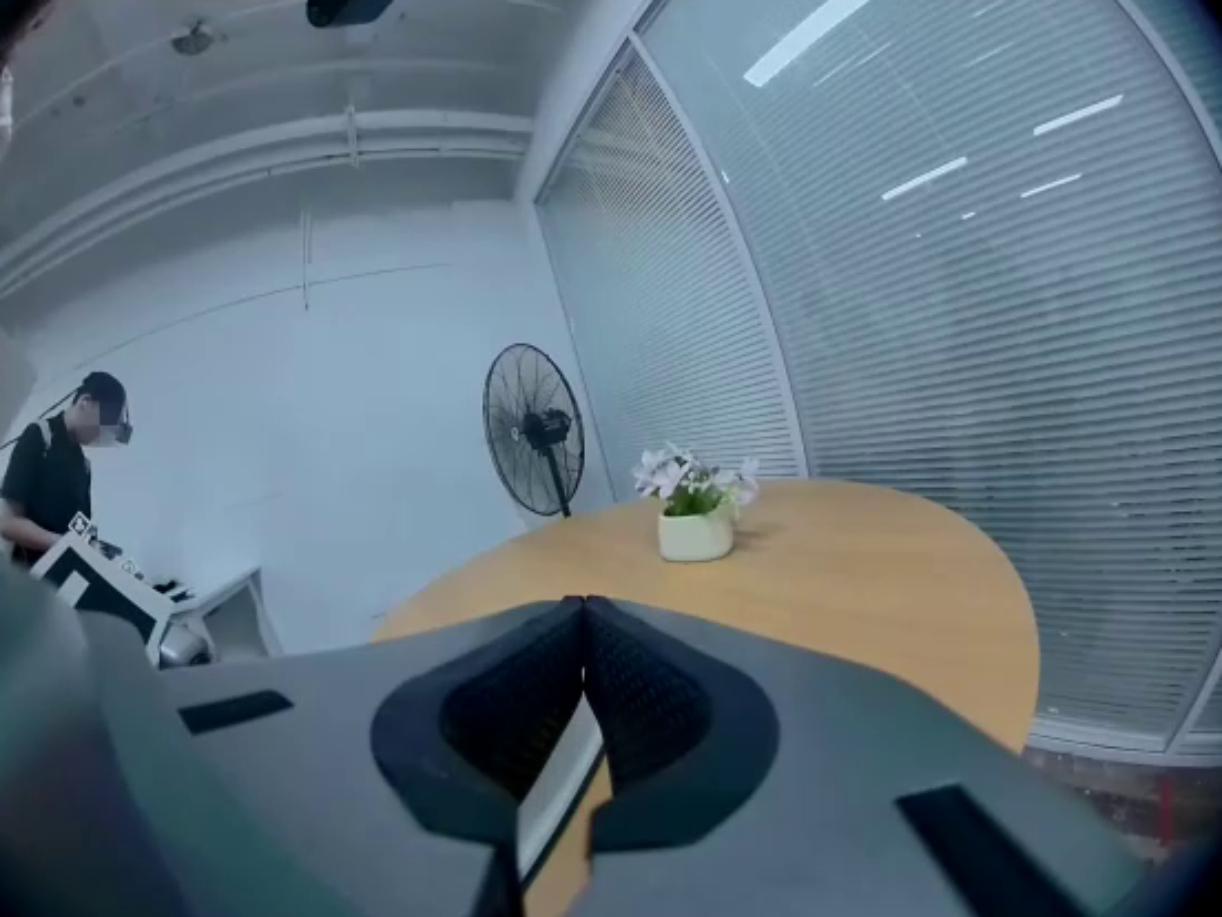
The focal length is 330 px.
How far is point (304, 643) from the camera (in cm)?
126.0
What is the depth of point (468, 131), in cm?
146.7
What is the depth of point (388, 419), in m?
1.566
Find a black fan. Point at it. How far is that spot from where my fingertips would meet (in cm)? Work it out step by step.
Where the fingertips would meet: pixel (562, 589), depth ~ 10.7 cm
Black fan: pixel (530, 410), depth ~ 150.1 cm
Ahead = object depth - fingertip depth = 150.1 - 10.7 = 139.4 cm
Right of the fingertips ~ -23.5 cm
Down from the fingertips ~ -15.1 cm
Straight-line distance = sqrt(ahead**2 + right**2 + down**2) = sqrt(139.4**2 + (-23.5)**2 + (-15.1)**2) = 142.2 cm
